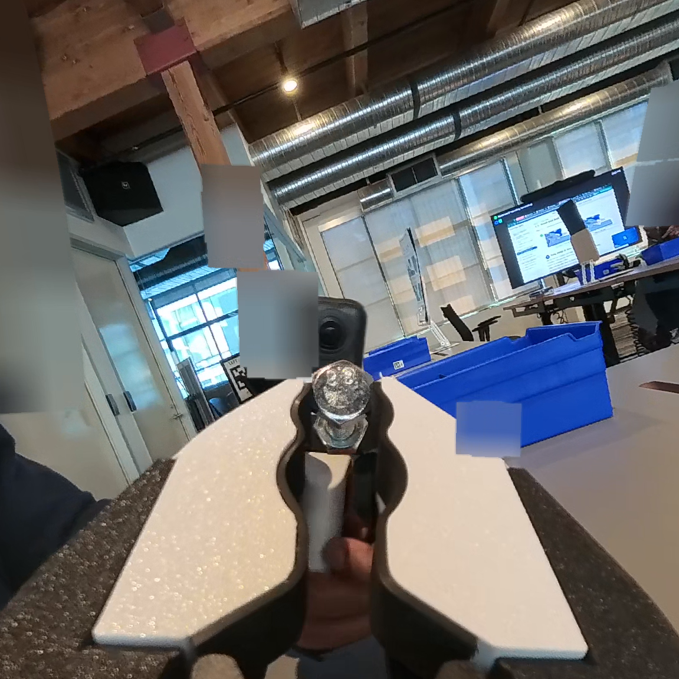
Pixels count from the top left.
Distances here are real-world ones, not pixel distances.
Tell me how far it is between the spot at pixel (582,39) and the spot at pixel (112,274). Approximately 4.74 m.
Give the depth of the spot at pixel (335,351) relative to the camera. Approximately 0.30 m.
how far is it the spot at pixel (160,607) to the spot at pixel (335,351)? Approximately 0.24 m.
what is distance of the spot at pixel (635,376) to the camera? Approximately 0.63 m.
